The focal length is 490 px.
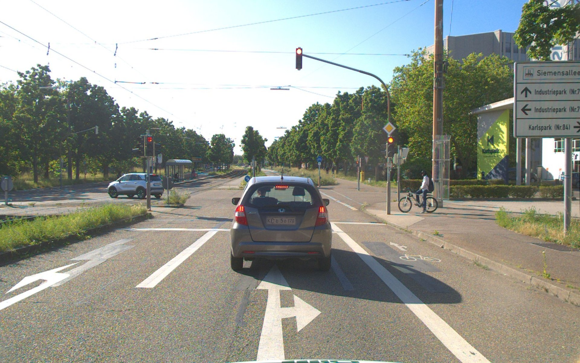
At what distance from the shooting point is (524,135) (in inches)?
478

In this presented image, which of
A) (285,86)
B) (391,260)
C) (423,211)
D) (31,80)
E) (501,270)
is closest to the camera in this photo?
(501,270)

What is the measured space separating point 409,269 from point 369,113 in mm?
48578

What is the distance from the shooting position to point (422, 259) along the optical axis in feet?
30.4

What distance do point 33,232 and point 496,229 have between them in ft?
39.6

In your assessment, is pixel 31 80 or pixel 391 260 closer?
pixel 391 260

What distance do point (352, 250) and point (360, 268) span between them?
2.14 metres

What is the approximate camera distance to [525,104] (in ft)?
39.8

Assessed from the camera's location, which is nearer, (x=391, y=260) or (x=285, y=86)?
(x=391, y=260)

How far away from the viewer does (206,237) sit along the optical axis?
12.2 m

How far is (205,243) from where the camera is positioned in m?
11.1

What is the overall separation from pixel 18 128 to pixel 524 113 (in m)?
54.9

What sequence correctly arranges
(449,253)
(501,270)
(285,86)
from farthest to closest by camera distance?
(285,86) > (449,253) > (501,270)

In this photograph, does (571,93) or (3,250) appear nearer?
(3,250)

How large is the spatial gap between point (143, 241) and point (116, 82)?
1358 cm

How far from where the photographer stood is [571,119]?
39.7ft

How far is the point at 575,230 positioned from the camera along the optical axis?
11178mm

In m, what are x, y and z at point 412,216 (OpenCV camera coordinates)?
(4.66, 1.43, 19.30)

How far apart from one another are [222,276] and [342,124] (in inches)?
2817

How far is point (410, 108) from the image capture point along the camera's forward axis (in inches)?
2447

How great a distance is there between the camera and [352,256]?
9.61m

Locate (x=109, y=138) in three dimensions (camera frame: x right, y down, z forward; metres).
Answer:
(-29.67, -6.09, 78.11)

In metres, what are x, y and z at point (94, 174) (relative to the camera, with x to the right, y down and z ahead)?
(-31.68, -0.65, 77.15)
